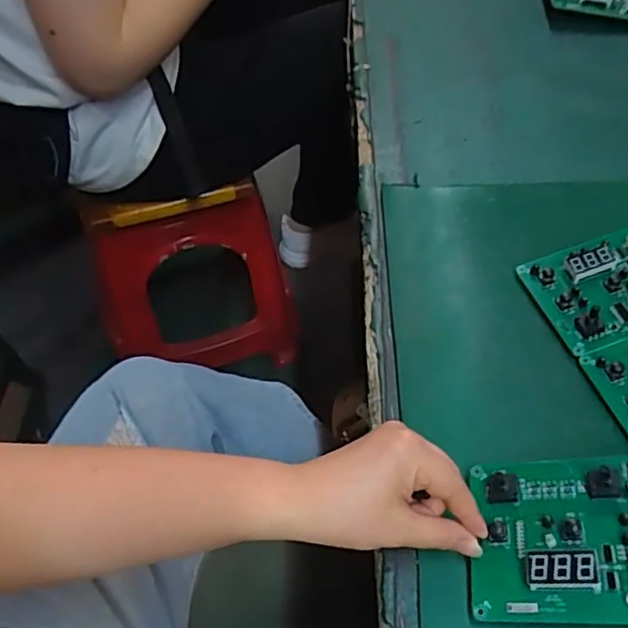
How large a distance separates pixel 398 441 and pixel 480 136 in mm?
432

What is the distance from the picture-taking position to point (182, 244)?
1034 mm

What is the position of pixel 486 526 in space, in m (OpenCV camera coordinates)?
(0.108, 0.133, 0.371)

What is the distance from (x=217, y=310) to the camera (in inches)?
59.46

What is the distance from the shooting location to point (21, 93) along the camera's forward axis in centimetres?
79.2

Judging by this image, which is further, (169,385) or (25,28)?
(25,28)

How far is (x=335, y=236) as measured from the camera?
122.8 cm

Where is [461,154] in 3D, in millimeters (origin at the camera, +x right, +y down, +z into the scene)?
(151, -161, 647)

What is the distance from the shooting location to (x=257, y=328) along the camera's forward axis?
120.7cm

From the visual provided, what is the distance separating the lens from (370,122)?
678 mm

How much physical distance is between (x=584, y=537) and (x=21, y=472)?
12.90 inches

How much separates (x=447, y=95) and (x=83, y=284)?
108.0 cm

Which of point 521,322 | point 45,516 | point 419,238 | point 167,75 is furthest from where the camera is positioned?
point 167,75

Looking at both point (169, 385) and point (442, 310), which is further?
point (169, 385)

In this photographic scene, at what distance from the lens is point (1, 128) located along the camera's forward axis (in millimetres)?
1277

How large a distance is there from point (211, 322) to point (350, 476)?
121.1 centimetres

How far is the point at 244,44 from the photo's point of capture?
874 mm

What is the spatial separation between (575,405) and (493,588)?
0.541ft

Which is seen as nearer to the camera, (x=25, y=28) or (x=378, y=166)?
(x=378, y=166)

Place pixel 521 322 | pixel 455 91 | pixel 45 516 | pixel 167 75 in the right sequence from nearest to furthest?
pixel 45 516
pixel 521 322
pixel 455 91
pixel 167 75

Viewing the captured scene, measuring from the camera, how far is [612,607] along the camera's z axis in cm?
32.7

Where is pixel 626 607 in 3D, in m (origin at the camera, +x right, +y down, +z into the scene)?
(0.175, 0.164, 0.324)

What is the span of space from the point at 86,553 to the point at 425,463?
196 millimetres
